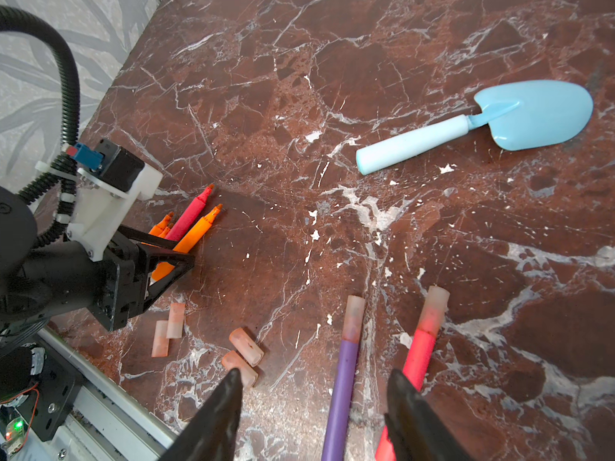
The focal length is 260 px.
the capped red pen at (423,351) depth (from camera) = 20 centimetres
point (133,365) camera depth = 31 centimetres
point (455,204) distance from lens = 24 centimetres
